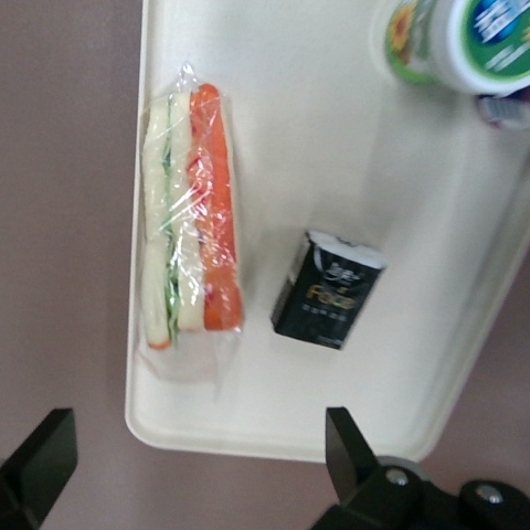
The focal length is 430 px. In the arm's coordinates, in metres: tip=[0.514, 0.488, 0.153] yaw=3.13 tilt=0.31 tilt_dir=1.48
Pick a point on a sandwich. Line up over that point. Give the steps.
Sandwich: pixel (192, 215)
Going straight down, the gripper lands at: (215, 316)
Offset right in the picture: about -0.011 m
Offset up in the picture: about 0.043 m
Picture right, in the arm's axes = (cos(yaw), sin(yaw)) = (cos(3.13), sin(3.13)) = (-1.000, 0.012)
Picture up, in the arm's axes = (-sin(yaw), cos(yaw)) = (-0.012, -1.000)
Move = offset right * picture right + offset up * picture up = -0.011 * (-1.000, 0.012) + 0.043 * (-0.012, -1.000) = (0.010, -0.043) m
New position = tip + move = (0.514, 0.488) + (0.010, -0.043) = (0.524, 0.445) m
Length of the move = sqrt(0.010^2 + (-0.043)^2) = 0.044 m
Lined up before moving (within 0.02 m)? 0.044 >= 0.02, so no
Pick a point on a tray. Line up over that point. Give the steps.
Tray: pixel (314, 142)
Going straight down, the gripper lands at: (215, 316)
Offset right in the picture: about 0.060 m
Offset up in the picture: about 0.069 m
Picture right, in the arm's axes = (cos(yaw), sin(yaw)) = (cos(3.13), sin(3.13)) = (-1.000, 0.012)
Picture up, in the arm's axes = (-sin(yaw), cos(yaw)) = (-0.012, -1.000)
Move = offset right * picture right + offset up * picture up = 0.060 * (-1.000, 0.012) + 0.069 * (-0.012, -1.000) = (-0.061, -0.068) m
New position = tip + move = (0.514, 0.488) + (-0.061, -0.068) = (0.453, 0.420) m
Length of the move = sqrt((-0.061)^2 + (-0.068)^2) = 0.091 m
Lined up before moving (within 0.02 m)? 0.091 >= 0.02, so no
